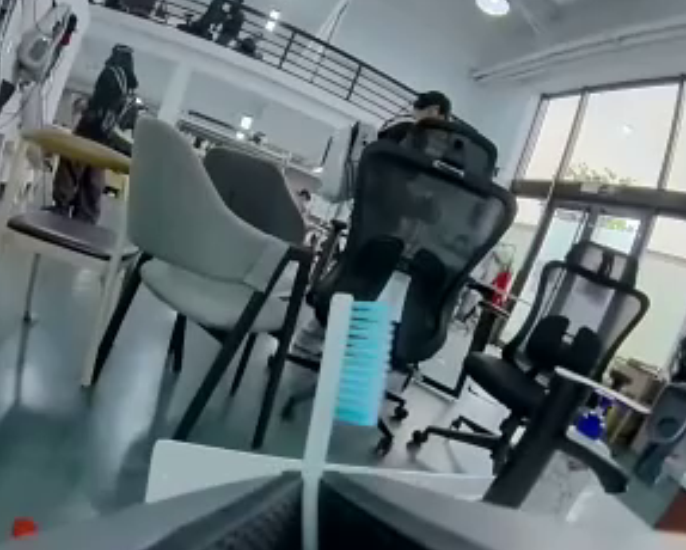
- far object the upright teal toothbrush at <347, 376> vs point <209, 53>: Point <209, 53>
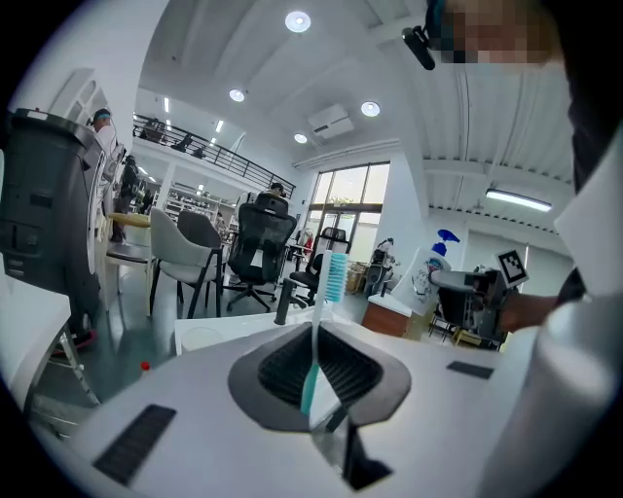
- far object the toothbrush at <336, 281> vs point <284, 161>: Point <284, 161>
